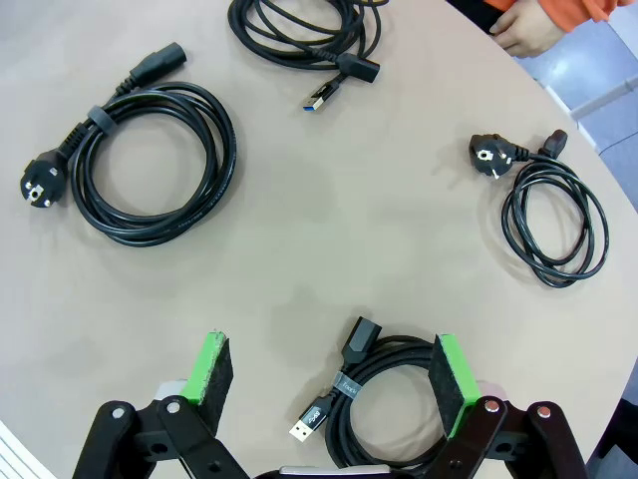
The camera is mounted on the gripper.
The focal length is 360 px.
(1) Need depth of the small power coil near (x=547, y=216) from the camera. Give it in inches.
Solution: I'd say 11.9 in.
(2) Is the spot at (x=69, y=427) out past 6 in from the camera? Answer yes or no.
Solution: yes
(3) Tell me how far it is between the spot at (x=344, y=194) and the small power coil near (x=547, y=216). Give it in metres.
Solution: Just about 0.206 m.
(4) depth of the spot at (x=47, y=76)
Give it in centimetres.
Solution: Estimated at 23.4 cm.
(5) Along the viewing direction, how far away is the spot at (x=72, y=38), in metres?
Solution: Depth: 0.241 m.
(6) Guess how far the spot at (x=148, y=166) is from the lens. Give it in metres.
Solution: Maybe 0.244 m.
